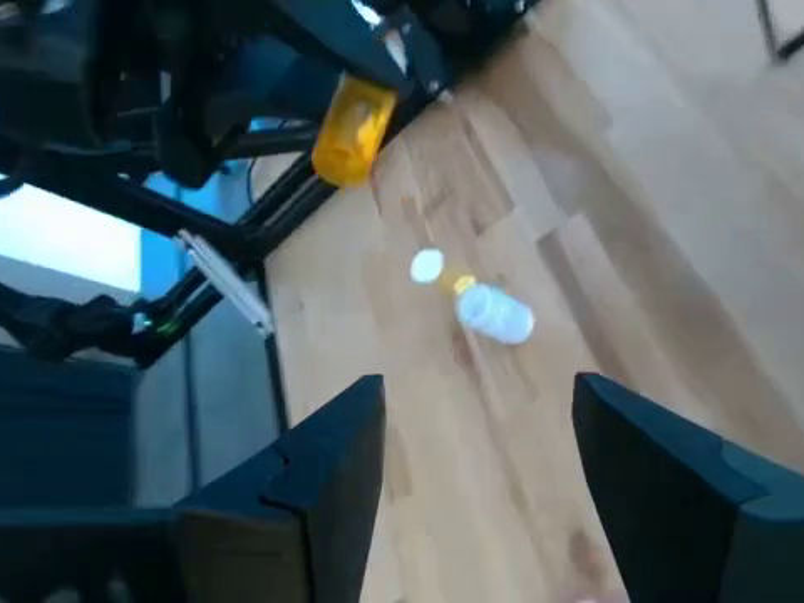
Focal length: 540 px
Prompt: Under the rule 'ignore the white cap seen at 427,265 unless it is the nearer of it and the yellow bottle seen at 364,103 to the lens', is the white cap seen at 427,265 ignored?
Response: yes

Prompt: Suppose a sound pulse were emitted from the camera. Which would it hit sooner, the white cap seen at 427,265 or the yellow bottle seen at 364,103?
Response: the yellow bottle

